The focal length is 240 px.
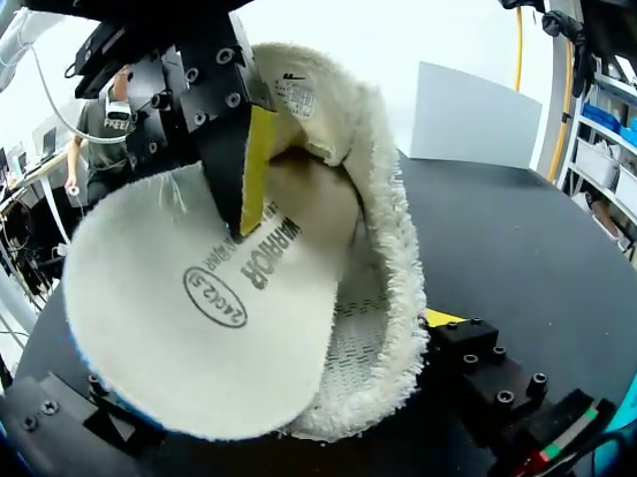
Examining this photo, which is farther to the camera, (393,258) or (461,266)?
(461,266)

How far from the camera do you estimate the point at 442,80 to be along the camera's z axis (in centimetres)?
24.1

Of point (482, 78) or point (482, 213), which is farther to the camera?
point (482, 78)

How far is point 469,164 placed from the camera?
312 mm

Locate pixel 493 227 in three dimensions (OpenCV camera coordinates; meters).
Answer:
(0.160, -0.007, 0.181)

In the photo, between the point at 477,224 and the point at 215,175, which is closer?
the point at 215,175

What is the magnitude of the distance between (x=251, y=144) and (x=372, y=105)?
56mm

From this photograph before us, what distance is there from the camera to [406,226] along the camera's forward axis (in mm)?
85

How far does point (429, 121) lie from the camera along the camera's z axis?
0.921ft

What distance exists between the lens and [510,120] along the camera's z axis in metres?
0.271

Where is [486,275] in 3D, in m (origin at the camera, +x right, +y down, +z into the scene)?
(0.115, 0.028, 0.137)

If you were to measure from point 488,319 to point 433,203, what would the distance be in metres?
0.132

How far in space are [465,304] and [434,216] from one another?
3.81 inches

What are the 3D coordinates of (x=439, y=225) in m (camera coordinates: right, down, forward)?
(0.100, -0.010, 0.184)

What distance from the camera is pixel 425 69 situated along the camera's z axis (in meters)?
0.234

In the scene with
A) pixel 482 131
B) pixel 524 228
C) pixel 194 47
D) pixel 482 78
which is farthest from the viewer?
pixel 482 131

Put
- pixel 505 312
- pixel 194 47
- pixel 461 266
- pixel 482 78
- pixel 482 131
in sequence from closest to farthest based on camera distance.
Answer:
pixel 194 47 → pixel 505 312 → pixel 461 266 → pixel 482 78 → pixel 482 131

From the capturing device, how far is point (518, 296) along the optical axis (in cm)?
11.9

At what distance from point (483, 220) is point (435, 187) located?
0.230ft

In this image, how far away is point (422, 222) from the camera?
0.187 m

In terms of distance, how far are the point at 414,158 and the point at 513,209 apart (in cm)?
15.8

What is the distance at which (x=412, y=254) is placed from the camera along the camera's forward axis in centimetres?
8.1
